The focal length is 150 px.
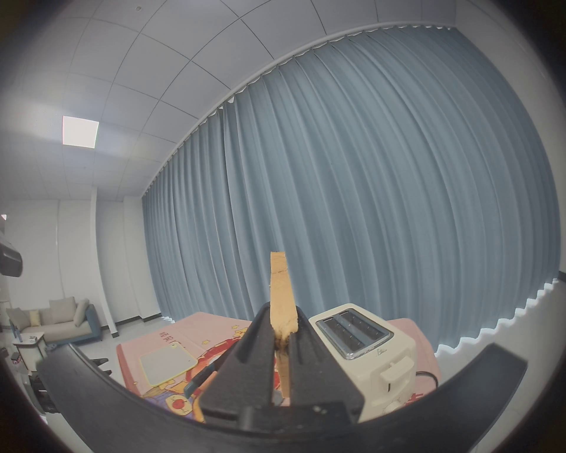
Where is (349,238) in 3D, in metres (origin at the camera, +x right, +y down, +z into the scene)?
(0.425, 0.073, 0.936)

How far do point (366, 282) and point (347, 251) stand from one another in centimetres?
24.4

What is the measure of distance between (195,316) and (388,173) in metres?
1.49

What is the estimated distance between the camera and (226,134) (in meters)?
1.40

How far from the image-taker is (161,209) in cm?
223.0

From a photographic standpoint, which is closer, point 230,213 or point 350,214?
point 350,214

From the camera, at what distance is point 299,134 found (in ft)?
3.49

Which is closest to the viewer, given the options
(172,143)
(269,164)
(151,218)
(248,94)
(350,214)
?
(350,214)

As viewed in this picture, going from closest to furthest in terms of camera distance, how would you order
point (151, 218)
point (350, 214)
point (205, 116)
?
point (350, 214)
point (205, 116)
point (151, 218)

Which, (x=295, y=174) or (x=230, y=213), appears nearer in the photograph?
(x=295, y=174)

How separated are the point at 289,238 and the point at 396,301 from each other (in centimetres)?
84.9

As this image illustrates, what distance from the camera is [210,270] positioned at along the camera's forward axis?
1585 mm

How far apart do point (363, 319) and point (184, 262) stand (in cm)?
221.0

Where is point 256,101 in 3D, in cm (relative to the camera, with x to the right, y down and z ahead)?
(-27.0, -124.0, 124.3)

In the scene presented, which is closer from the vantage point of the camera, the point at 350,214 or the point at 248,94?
the point at 350,214

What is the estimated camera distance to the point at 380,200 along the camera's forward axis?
32.70 inches

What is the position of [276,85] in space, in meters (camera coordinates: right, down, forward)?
(-0.070, -1.374, 1.156)

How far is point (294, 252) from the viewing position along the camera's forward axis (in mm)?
1085

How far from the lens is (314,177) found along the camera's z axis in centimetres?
102.0

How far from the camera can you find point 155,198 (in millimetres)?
2392

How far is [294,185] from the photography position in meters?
1.05

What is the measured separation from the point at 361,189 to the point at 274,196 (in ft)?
1.99

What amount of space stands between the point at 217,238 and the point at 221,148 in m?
0.94
